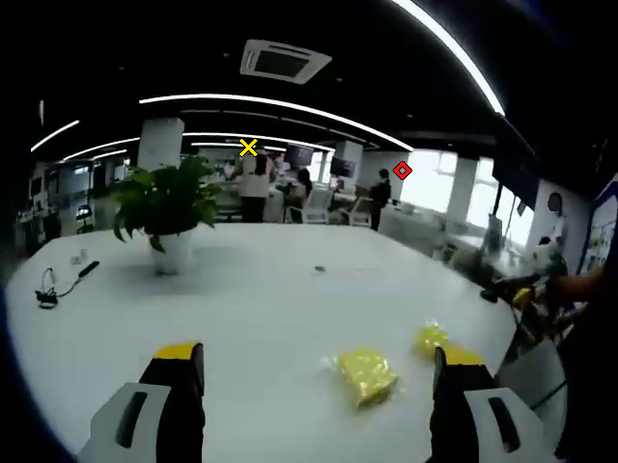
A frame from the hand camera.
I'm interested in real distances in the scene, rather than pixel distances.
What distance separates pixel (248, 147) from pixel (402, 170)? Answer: around 4989 mm
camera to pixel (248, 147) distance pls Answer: around 5891 mm
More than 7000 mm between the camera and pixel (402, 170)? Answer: no
